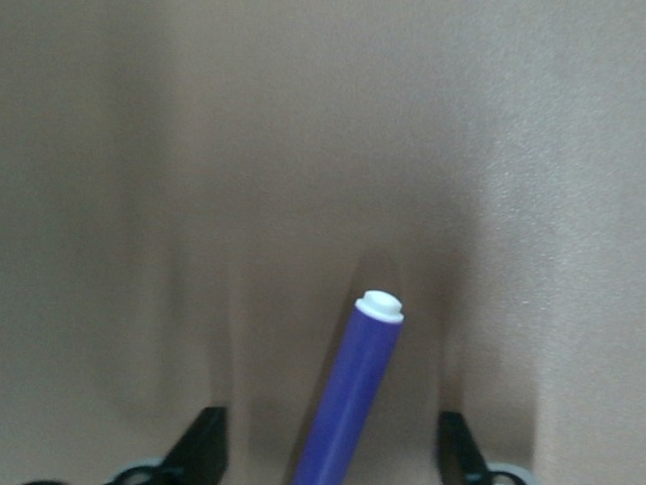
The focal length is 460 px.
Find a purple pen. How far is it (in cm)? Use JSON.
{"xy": [346, 423], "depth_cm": 13.7}
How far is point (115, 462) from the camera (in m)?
0.16
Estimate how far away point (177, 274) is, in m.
0.15
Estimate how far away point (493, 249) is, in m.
0.14
